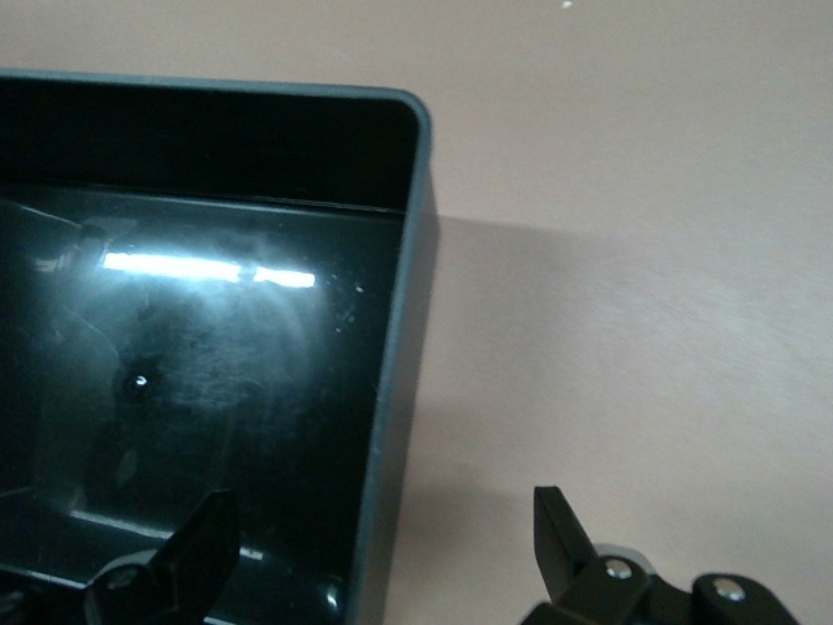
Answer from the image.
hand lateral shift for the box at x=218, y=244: 9.4 centimeters left
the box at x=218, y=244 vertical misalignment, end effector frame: 8.5 centimeters up
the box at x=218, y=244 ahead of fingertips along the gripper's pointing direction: 11.2 centimeters
